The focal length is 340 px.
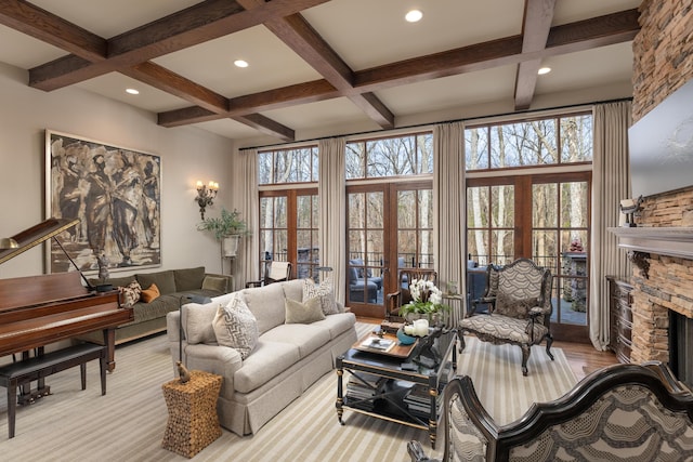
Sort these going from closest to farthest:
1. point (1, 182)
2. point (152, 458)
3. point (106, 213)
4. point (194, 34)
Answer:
1. point (152, 458)
2. point (194, 34)
3. point (1, 182)
4. point (106, 213)

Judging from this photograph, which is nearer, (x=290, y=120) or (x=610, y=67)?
(x=610, y=67)

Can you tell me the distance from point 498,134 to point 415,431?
13.7ft

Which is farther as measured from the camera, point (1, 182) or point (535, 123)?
point (535, 123)

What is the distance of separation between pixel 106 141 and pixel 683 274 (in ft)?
21.2

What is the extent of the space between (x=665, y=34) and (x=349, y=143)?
418cm

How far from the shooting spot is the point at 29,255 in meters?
3.97

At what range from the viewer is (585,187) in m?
4.50

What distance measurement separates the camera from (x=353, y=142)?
19.5 ft

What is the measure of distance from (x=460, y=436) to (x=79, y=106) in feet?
18.6

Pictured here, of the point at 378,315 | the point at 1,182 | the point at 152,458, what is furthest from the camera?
the point at 378,315

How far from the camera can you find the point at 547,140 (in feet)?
15.4

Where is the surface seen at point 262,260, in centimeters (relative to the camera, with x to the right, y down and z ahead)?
(-171, 60, 687)

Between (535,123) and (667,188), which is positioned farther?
(535,123)

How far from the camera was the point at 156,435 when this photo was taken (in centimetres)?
251

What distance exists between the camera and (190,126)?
6.05 meters

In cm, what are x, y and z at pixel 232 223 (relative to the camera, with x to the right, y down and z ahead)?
(-217, -14, 639)

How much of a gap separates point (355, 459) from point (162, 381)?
7.41 feet

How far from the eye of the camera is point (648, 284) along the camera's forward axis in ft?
9.51

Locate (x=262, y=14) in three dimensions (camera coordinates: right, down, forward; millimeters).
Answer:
(-634, -1636, 2541)

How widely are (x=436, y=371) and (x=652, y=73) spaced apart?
2932 mm

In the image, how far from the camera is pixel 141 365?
150 inches

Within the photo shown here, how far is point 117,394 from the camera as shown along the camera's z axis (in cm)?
312
